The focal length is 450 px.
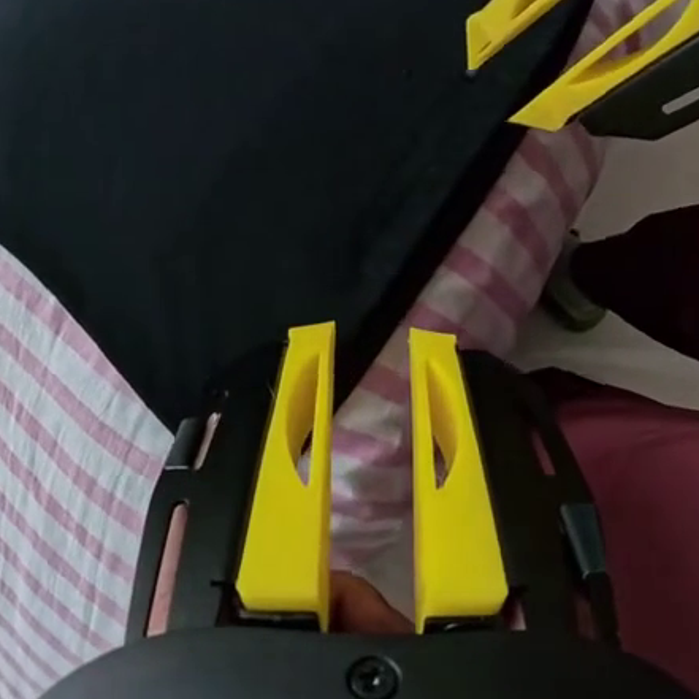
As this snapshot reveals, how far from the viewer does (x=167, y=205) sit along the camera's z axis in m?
0.22

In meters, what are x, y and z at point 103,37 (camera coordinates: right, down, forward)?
(-0.161, -0.200, 0.222)

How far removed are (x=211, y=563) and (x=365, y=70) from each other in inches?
8.94

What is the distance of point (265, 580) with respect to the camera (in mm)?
65

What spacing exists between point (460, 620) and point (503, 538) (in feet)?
0.05

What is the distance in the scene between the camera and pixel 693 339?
1.200 ft

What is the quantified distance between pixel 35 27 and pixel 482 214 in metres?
0.34

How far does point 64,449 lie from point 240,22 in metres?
0.28

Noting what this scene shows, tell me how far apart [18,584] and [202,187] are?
12.42 inches

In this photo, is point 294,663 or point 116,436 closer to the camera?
point 294,663

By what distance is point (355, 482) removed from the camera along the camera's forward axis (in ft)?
0.75

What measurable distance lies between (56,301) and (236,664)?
10.46 inches

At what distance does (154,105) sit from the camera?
220 mm

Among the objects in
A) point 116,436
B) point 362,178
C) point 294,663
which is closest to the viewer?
point 294,663

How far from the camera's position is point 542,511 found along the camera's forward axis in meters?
0.07

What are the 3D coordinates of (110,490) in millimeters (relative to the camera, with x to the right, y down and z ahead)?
(-142, 84, 238)

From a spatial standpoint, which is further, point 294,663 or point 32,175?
point 32,175

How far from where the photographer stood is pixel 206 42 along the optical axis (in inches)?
8.45

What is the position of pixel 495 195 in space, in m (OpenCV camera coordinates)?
(0.073, -0.077, 0.209)

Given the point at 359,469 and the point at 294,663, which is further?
the point at 359,469

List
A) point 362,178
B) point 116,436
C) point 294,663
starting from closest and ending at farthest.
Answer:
point 294,663, point 362,178, point 116,436

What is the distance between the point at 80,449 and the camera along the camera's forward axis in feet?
0.79

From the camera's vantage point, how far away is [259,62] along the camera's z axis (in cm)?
21.1
